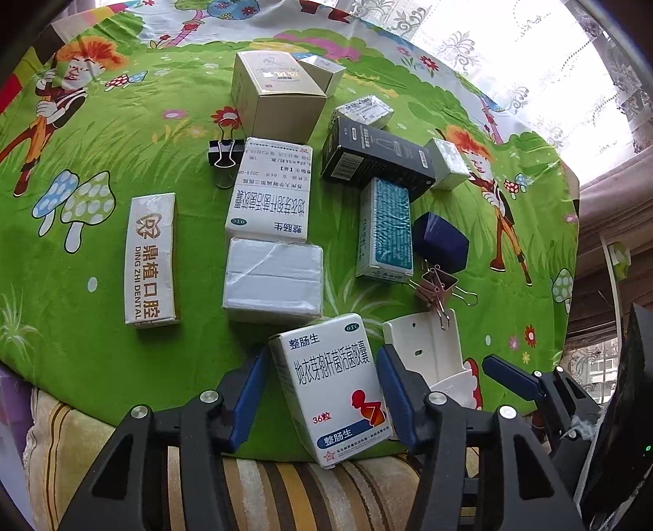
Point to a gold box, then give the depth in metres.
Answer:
(278, 94), 0.132 metres

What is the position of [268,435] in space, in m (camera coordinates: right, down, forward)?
(-0.031, 0.088, 0.124)

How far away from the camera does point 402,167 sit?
16.2 centimetres

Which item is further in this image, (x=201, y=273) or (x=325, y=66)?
(x=325, y=66)

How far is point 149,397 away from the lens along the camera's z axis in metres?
0.107

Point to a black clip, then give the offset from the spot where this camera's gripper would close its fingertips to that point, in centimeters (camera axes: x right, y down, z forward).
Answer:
(223, 153), offset (-6.5, -12.0, 1.1)

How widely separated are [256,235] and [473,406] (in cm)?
21.4

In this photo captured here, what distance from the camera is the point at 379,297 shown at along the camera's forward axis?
171 millimetres

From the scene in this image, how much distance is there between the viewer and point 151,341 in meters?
0.116

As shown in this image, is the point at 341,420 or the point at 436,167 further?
the point at 436,167

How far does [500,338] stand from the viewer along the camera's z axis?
204 mm

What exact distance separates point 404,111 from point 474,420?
0.349 m

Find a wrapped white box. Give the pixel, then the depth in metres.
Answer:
(274, 278), 0.110 metres

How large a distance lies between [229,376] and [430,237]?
16.0cm

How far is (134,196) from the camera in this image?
0.132m

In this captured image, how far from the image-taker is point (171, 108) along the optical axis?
0.528 feet

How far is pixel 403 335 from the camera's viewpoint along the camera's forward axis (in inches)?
6.53

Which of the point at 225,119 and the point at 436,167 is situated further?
the point at 436,167

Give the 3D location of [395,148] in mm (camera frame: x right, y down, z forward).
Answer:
(55, -101, 165)

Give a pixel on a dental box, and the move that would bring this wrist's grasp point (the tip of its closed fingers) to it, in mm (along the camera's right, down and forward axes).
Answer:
(151, 257), offset (-93, -48, -16)

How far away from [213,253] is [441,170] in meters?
0.211
